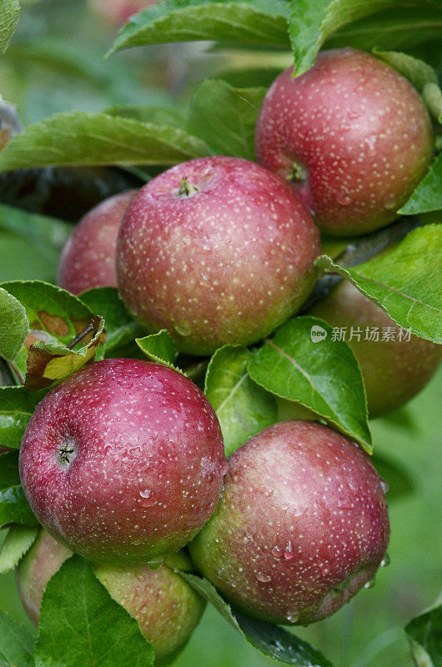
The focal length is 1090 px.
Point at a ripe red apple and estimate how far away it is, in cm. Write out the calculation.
Pixel: (123, 460)
Edges: (47, 529), (201, 392)
Size in pixels = √((201 − 47)² + (529 − 392)²) = 206 px
Real size ≈ 7.1 cm
Depth = focal length × real size / size in pixels = 1090 × 7.1 / 206 = 37.6 cm
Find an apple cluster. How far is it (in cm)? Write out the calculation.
Pixel: (208, 299)
Edges: (146, 637), (346, 49)
Size in pixels = √((346 − 146)² + (637 − 49)²) = 621 px
Real size ≈ 23.5 cm
Depth = focal length × real size / size in pixels = 1090 × 23.5 / 621 = 41.2 cm
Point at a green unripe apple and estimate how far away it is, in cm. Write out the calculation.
Pixel: (128, 588)
Edges: (21, 563), (201, 614)
Size in pixels = √((201 − 21)² + (614 − 563)²) = 187 px
Real size ≈ 7.1 cm
Depth = focal length × real size / size in pixels = 1090 × 7.1 / 187 = 41.4 cm
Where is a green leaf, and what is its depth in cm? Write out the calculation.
Pixel: (314, 375)
Edges: (274, 335), (371, 447)
Size in pixels = √((371 − 274)² + (447 − 335)²) = 148 px
Real size ≈ 5.7 cm
Depth = focal length × real size / size in pixels = 1090 × 5.7 / 148 = 42.0 cm
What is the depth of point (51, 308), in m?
0.424
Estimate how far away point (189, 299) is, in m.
0.413
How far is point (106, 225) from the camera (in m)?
0.490
